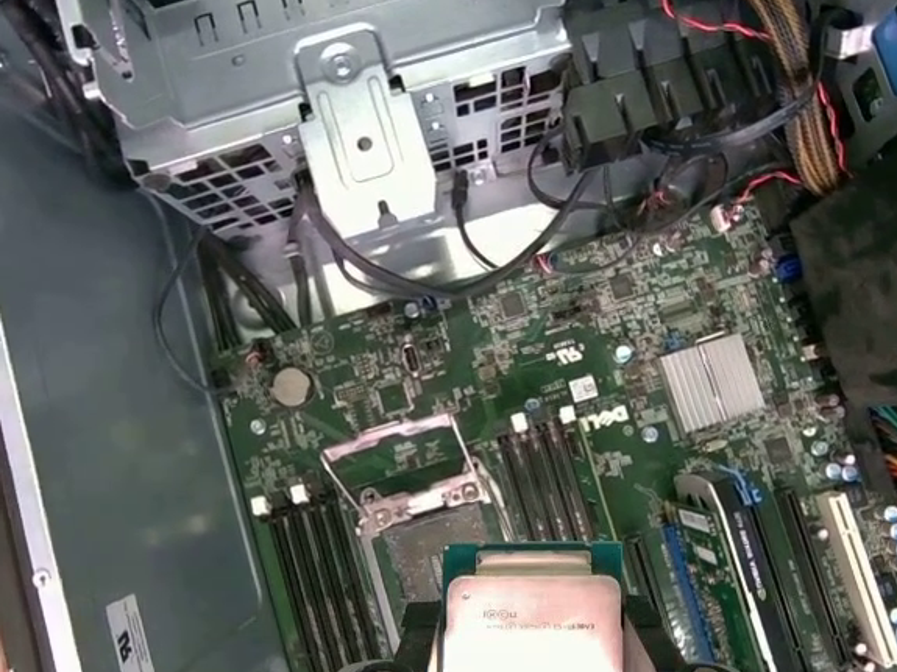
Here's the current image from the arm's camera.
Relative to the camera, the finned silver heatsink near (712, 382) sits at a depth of 314 millimeters.
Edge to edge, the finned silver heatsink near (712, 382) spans 44 millimeters.
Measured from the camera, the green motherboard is 313 millimeters away.
